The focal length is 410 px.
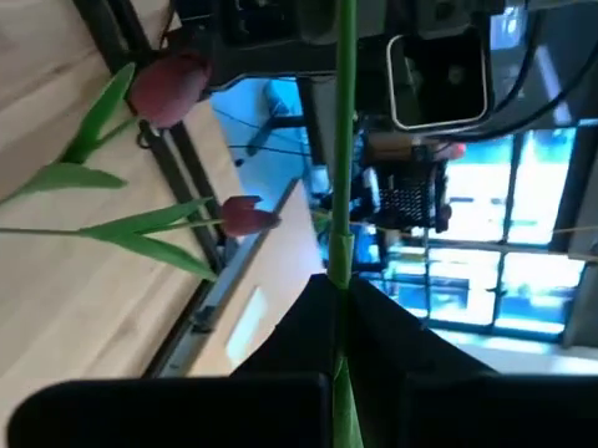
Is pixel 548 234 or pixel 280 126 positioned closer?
pixel 280 126

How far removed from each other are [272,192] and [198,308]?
7.685 feet

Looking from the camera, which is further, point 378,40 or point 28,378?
point 28,378

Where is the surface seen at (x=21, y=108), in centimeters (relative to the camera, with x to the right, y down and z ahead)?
(-30.7, -12.8, 44.9)

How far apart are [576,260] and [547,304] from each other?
658 mm

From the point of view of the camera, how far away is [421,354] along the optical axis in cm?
6.4

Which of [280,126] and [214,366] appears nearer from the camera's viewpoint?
[214,366]

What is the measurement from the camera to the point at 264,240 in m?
1.02

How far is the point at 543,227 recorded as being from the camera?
3860mm

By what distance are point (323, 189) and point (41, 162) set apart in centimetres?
334.8

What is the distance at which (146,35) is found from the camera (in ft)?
1.94

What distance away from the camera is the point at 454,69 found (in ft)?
0.59

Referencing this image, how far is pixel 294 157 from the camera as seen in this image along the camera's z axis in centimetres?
341.9

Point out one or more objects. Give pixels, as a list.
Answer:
- stem (343,149)

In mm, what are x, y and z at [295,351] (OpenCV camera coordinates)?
(0, 21, 65)

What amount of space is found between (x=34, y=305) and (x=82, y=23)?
14.00 inches

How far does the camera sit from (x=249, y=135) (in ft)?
8.84

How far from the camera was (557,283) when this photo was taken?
13.619 ft
